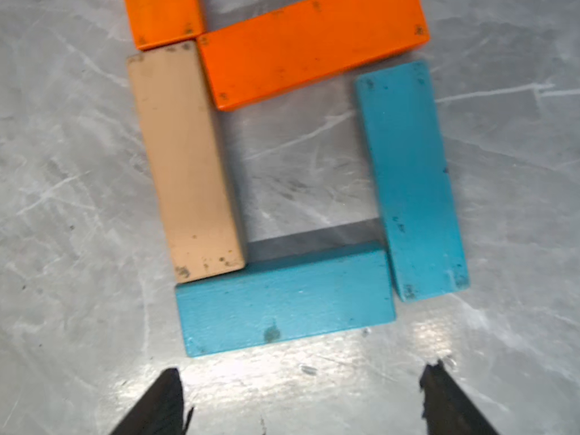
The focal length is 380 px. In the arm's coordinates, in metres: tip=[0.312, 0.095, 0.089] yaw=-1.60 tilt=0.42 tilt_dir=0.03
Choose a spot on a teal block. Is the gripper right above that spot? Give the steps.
Teal block: pixel (299, 296)
Where the gripper would land: (311, 295)
Offset right in the image ≈ -0.005 m
Offset up in the image ≈ -0.001 m
Image right, in the arm's axes = (cos(yaw), sin(yaw)) = (cos(-1.60), sin(-1.60)) = (-0.029, -1.000)
Image up, in the arm's axes = (-sin(yaw), cos(yaw)) = (1.000, -0.029)
Move = offset right * image right + offset up * image up = -0.005 * (-0.029, -1.000) + (-0.001) * (1.000, -0.029) = (-0.001, 0.005) m
Goal = tip + move = (0.312, 0.095) + (-0.001, 0.005) = (0.311, 0.100) m
Length of the move = sqrt((-0.001)^2 + 0.005^2) = 0.005 m
Lined up (within 0.02 m)? 0.005 < 0.02, so yes
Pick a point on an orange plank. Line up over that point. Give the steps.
Orange plank: pixel (363, 22)
Where the gripper would land: (311, 295)
Offset right in the image ≈ 0.020 m
Offset up in the image ≈ 0.104 m
Image right, in the arm's axes = (cos(yaw), sin(yaw)) = (cos(-1.60), sin(-1.60)) = (-0.029, -1.000)
Image up, in the arm's axes = (-sin(yaw), cos(yaw)) = (1.000, -0.029)
Move = offset right * image right + offset up * image up = 0.020 * (-0.029, -1.000) + 0.104 * (1.000, -0.029) = (0.103, -0.023) m
Goal = tip + move = (0.312, 0.095) + (0.103, -0.023) = (0.415, 0.072) m
Length of the move = sqrt(0.103^2 + (-0.023)^2) = 0.106 m
Already lined up (within 0.02 m)? 0.106 >= 0.02, so no
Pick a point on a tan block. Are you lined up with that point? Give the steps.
Tan block: pixel (181, 133)
Where the gripper would land: (311, 295)
Offset right in the image ≈ -0.053 m
Offset up in the image ≈ 0.061 m
Image right, in the arm's axes = (cos(yaw), sin(yaw)) = (cos(-1.60), sin(-1.60)) = (-0.029, -1.000)
Image up, in the arm's axes = (-sin(yaw), cos(yaw)) = (1.000, -0.029)
Move = offset right * image right + offset up * image up = -0.053 * (-0.029, -1.000) + 0.061 * (1.000, -0.029) = (0.063, 0.051) m
Goal = tip + move = (0.312, 0.095) + (0.063, 0.051) = (0.375, 0.146) m
Length of the move = sqrt(0.063^2 + 0.051^2) = 0.081 m
Lined up (within 0.02 m)? 0.081 >= 0.02, so no
